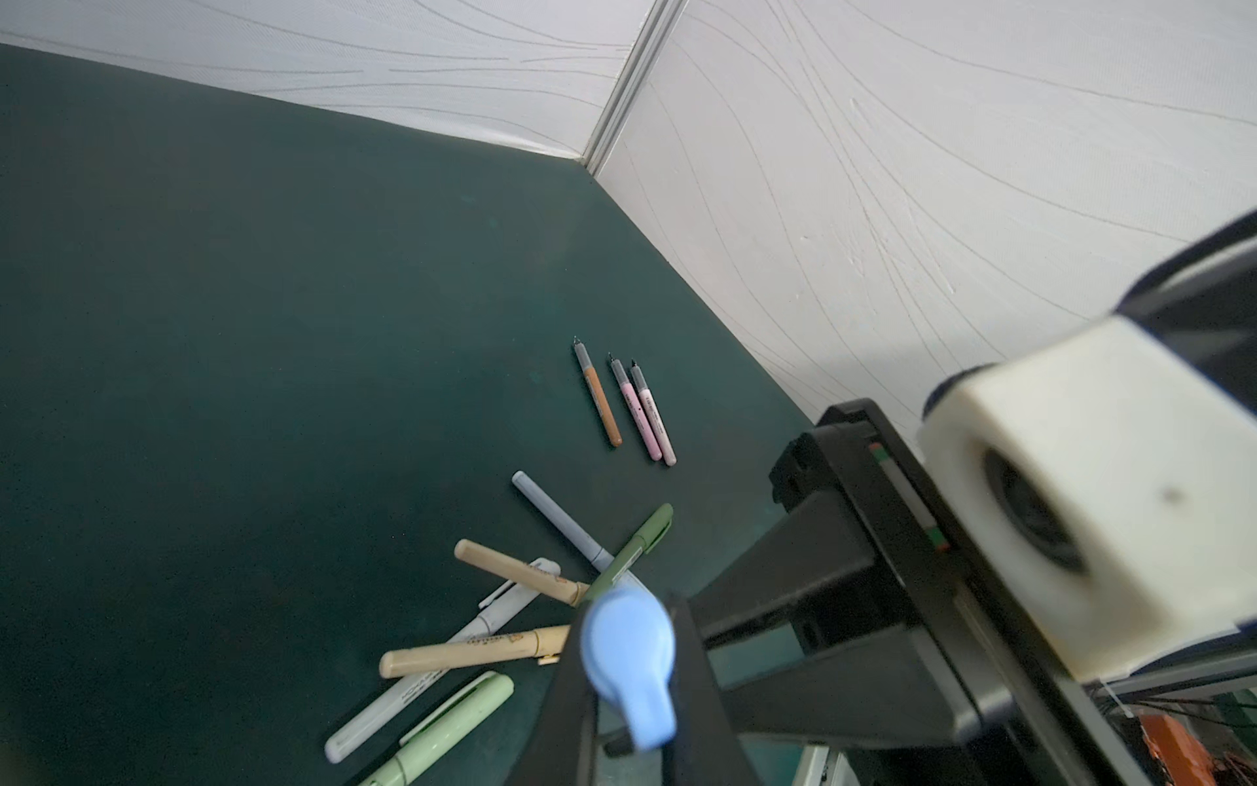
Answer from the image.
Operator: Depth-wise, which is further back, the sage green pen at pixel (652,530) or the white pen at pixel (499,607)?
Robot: Checking the sage green pen at pixel (652,530) against the white pen at pixel (499,607), the farther from the camera turns out to be the sage green pen.
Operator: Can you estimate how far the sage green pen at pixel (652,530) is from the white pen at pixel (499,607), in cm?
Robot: The Euclidean distance from the white pen at pixel (499,607) to the sage green pen at pixel (652,530) measures 12.9 centimetres.
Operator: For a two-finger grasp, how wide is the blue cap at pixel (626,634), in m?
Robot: The blue cap at pixel (626,634) measures 0.014 metres across.
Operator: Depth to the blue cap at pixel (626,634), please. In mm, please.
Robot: The distance from the camera to the blue cap at pixel (626,634) is 68 millimetres.
